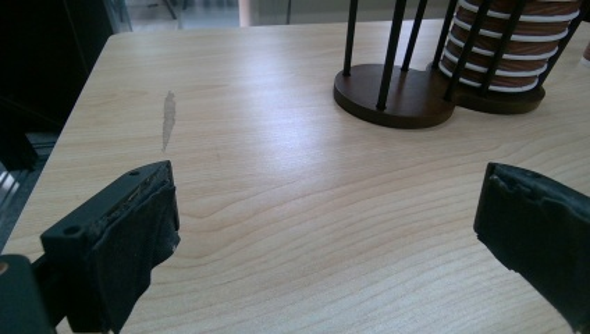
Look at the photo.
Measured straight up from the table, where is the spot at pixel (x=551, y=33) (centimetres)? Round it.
Relative to the table, the height of the spot at pixel (x=551, y=33) is 7 cm.
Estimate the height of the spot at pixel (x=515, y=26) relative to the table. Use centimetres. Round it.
Relative to the table, the height of the spot at pixel (x=515, y=26) is 7 cm.
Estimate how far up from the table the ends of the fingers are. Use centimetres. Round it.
The tool tip's height over the table is 5 cm.
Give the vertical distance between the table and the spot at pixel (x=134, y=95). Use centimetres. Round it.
The spot at pixel (x=134, y=95) is 0 cm above the table.
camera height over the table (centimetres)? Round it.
The camera is 13 cm above the table.
